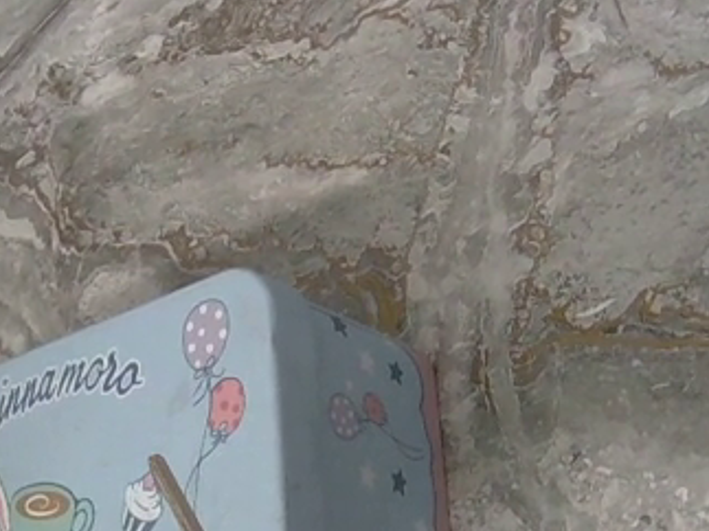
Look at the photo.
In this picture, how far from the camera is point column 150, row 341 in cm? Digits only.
21.1
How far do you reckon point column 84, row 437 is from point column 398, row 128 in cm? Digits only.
14.1
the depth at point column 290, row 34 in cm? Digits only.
33.1
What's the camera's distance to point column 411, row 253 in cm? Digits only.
26.8
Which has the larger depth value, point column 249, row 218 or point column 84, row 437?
point column 249, row 218
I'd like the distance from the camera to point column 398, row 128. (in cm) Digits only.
28.6
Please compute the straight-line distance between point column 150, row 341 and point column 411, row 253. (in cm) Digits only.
9.2
